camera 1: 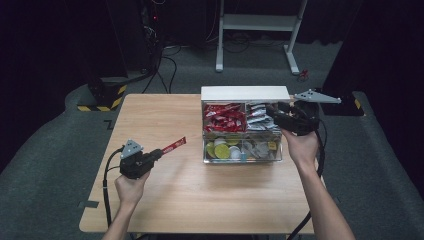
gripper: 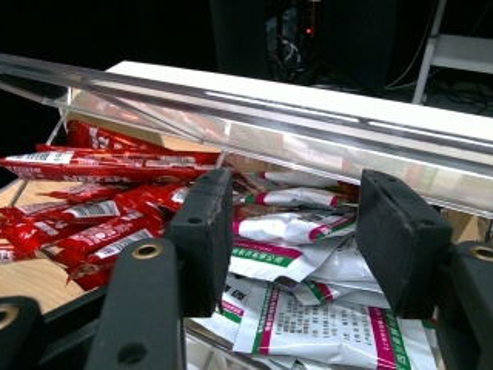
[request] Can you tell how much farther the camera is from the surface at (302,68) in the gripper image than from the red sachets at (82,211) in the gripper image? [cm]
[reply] 177.6
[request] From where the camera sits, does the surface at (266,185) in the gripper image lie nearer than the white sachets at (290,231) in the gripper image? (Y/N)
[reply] N
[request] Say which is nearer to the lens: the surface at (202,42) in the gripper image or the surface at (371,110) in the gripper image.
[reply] surface at (371,110) in the gripper image
